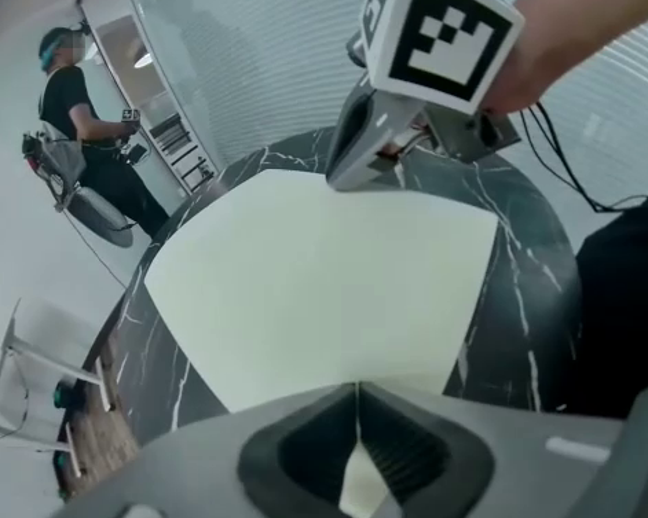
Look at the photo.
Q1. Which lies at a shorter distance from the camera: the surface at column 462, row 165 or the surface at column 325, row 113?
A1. The surface at column 462, row 165 is closer to the camera.

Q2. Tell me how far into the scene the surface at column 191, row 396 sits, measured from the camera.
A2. It's about 17.6 cm away.

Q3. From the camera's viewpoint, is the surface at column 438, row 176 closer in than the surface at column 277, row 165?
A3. Yes

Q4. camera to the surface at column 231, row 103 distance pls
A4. Depth: 73.8 cm.

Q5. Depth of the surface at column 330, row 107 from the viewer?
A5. Approximately 57.9 cm.

